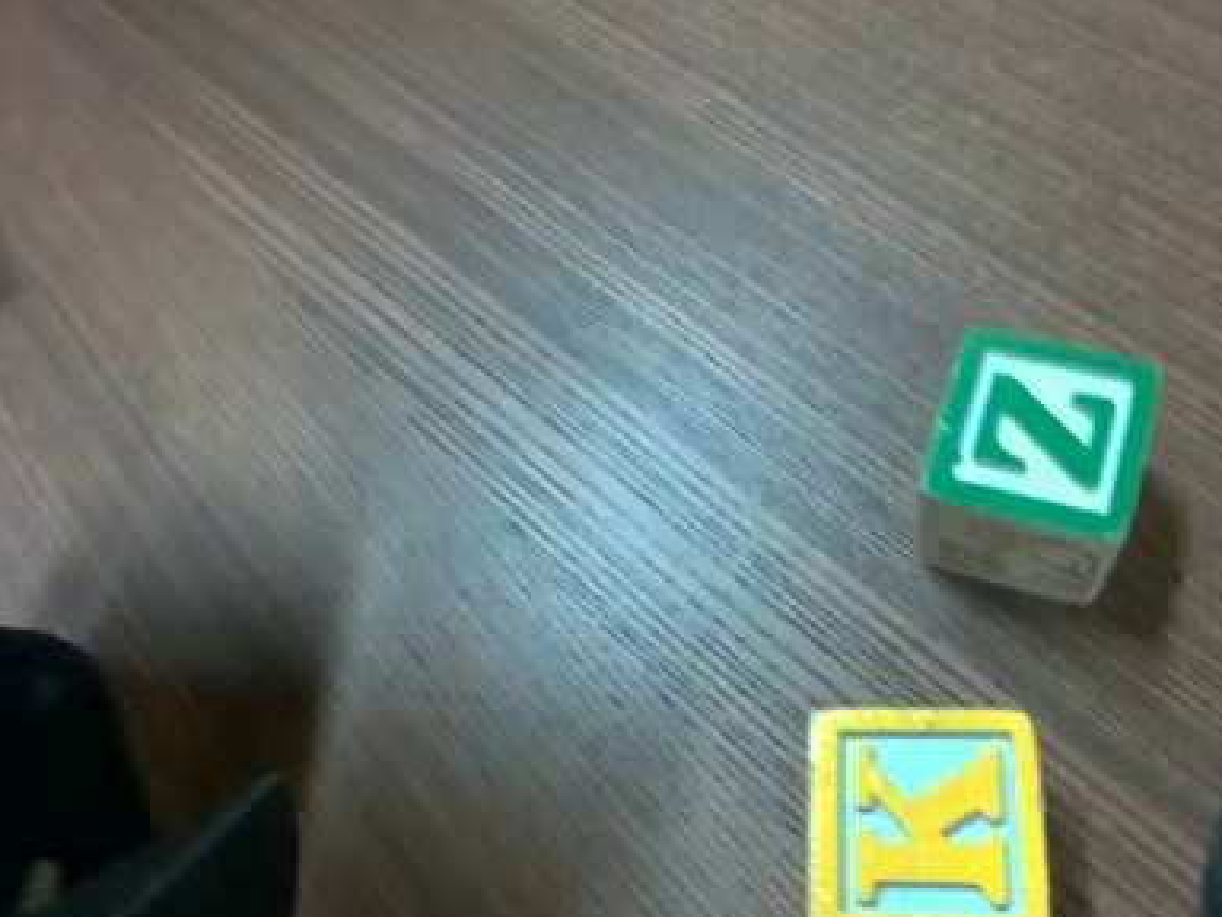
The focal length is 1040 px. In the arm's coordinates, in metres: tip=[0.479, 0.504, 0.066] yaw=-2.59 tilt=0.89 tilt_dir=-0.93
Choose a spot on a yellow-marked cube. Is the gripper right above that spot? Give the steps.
Yellow-marked cube: pixel (927, 775)
Spot straight below the gripper: (790, 882)
Gap right in the image ≈ 0.019 m
Gap up in the image ≈ 0.014 m
Image right, in the arm's axes = (cos(yaw), sin(yaw)) = (cos(-2.59), sin(-2.59)) = (-0.852, -0.524)
Image up, in the arm's axes = (-sin(yaw), cos(yaw)) = (0.524, -0.852)
Move = gap right × image right + gap up × image up = 0.019 × (-0.852, -0.524) + 0.014 × (0.524, -0.852) = (-0.009, -0.022) m
Goal = tip + move = (0.479, 0.504) + (-0.009, -0.022) = (0.470, 0.482) m
Length of the move = √((-0.009)² + (-0.022)²) = 0.024 m
Lined up (within 0.02 m)? 0.024 ≥ 0.02, so no
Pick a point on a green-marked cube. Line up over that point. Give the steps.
Green-marked cube: pixel (1039, 447)
Spot straight below the gripper: (790, 882)
Gap right in the image ≈ 0.039 m
Gap up in the image ≈ 0.062 m
Image right, in the arm's axes = (cos(yaw), sin(yaw)) = (cos(-2.59), sin(-2.59)) = (-0.852, -0.524)
Image up, in the arm's axes = (-sin(yaw), cos(yaw)) = (0.524, -0.852)
Move = gap right × image right + gap up × image up = 0.039 × (-0.852, -0.524) + 0.062 × (0.524, -0.852) = (-0.001, -0.073) m
Goal = tip + move = (0.479, 0.504) + (-0.001, -0.073) = (0.478, 0.431) m
Length of the move = √((-0.001)² + (-0.073)²) = 0.073 m
Lined up to begin with (within 0.02 m)? 0.073 ≥ 0.02, so no
